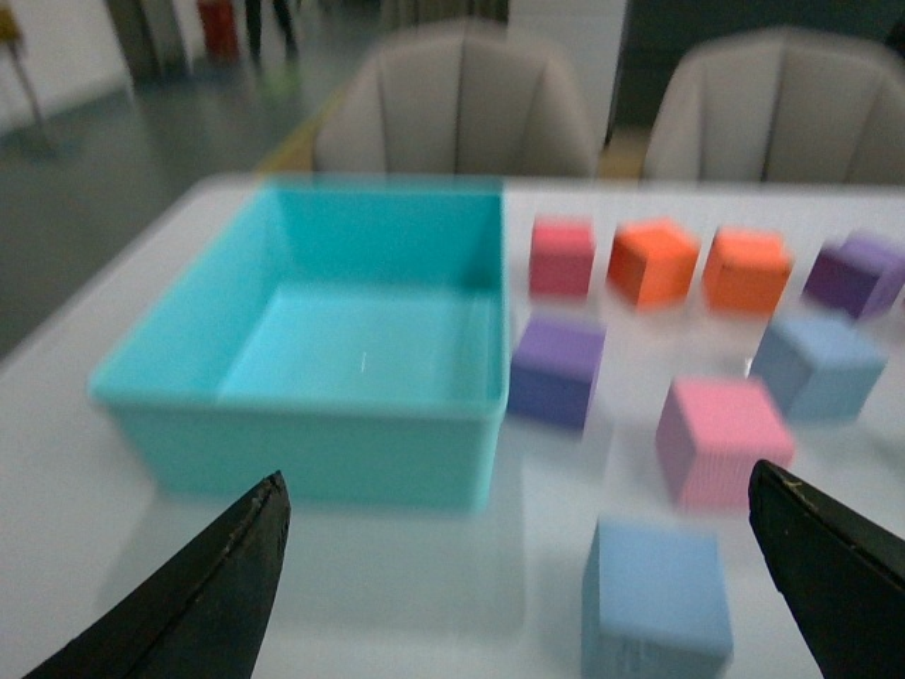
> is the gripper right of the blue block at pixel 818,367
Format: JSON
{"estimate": false}
